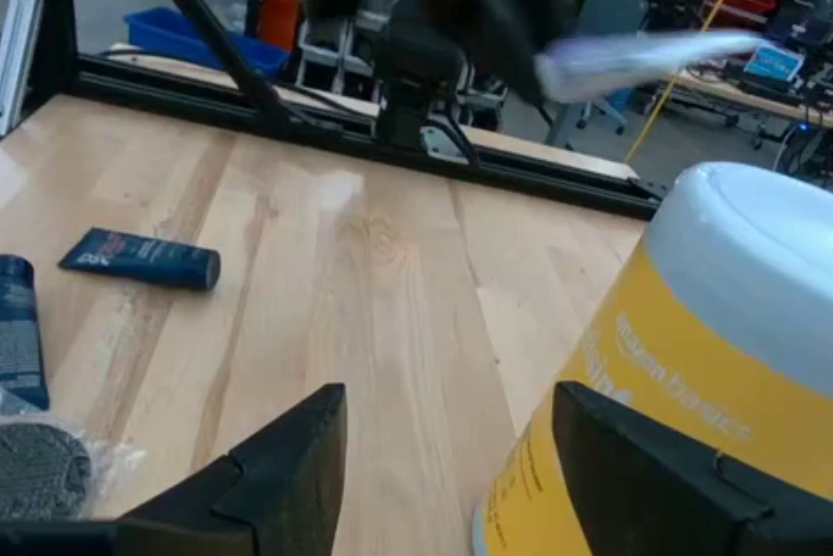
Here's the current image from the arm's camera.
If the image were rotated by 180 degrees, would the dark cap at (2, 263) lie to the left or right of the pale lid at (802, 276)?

right

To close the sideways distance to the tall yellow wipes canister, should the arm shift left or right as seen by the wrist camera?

right

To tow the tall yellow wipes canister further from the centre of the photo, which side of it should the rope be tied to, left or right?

right

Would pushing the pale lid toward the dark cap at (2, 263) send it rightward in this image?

no

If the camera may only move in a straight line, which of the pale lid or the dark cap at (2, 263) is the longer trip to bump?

the dark cap

